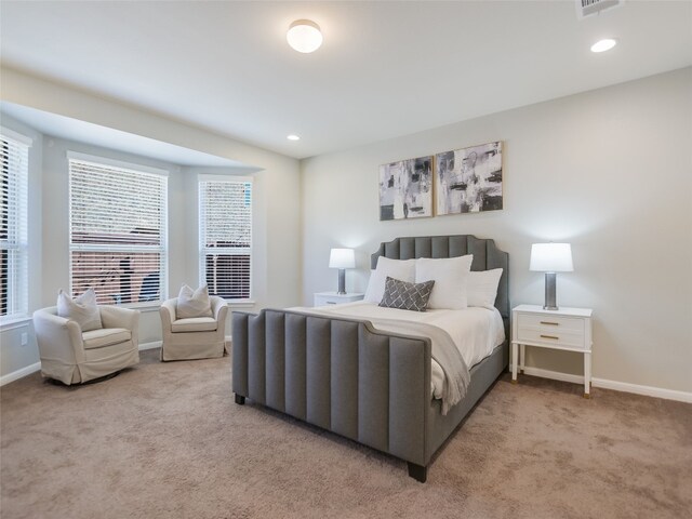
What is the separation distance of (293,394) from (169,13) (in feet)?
8.45

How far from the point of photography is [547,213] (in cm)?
338

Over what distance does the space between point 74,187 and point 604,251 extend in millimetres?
5540

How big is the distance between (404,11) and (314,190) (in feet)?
10.7

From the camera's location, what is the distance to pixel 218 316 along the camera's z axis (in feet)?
13.4

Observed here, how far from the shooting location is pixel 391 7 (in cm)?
209

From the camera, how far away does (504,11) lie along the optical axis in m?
2.12

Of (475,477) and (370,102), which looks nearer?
(475,477)

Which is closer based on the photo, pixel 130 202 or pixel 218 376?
pixel 218 376

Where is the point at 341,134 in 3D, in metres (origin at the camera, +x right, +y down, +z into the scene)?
(-0.06, -1.56, 4.29)

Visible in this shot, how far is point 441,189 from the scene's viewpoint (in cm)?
398

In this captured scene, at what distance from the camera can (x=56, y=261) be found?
3764 millimetres

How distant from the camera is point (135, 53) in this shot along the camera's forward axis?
8.40 ft

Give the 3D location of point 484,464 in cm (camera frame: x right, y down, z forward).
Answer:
(78, 114, 191)

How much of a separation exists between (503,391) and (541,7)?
286 centimetres

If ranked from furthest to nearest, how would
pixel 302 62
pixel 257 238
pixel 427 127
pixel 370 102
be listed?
pixel 257 238, pixel 427 127, pixel 370 102, pixel 302 62

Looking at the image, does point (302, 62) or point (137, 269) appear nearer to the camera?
point (302, 62)

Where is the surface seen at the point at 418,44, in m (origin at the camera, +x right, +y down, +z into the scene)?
(0.52, -1.53, 2.45)

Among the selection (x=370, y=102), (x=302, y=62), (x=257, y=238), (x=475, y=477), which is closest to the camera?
(x=475, y=477)

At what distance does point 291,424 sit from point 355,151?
11.8 ft

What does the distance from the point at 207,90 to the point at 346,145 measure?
2038 mm

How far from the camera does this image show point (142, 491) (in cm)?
169

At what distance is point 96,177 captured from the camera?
4098 millimetres
